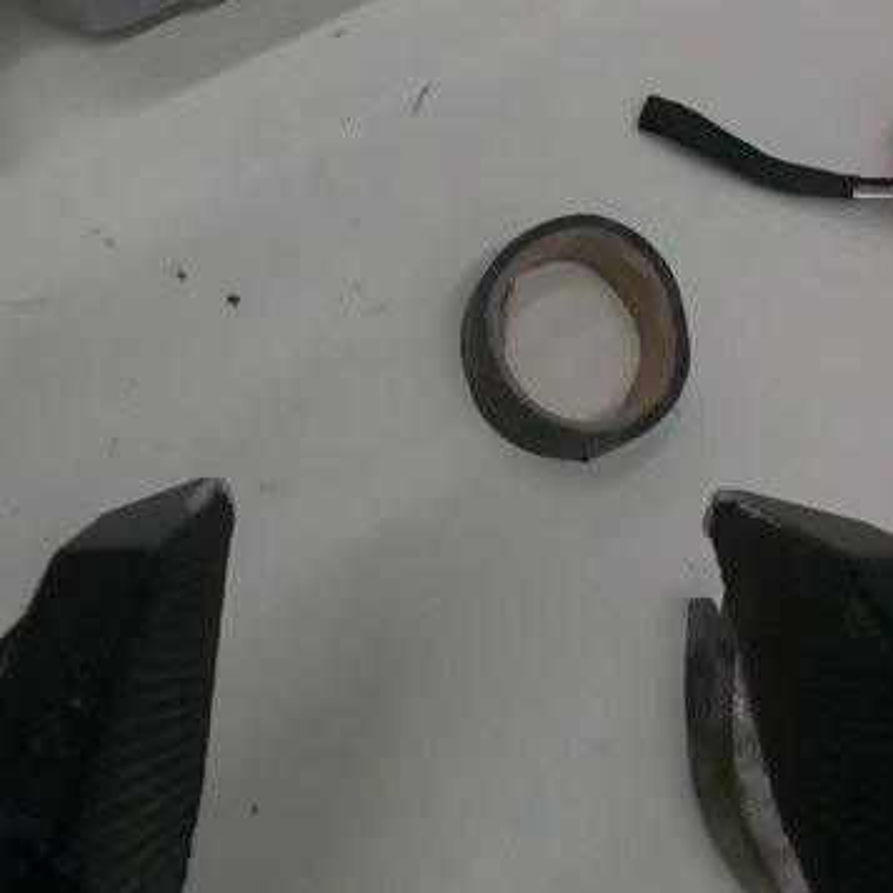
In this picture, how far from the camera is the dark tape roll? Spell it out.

eighteen centimetres

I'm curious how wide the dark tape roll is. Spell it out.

four centimetres

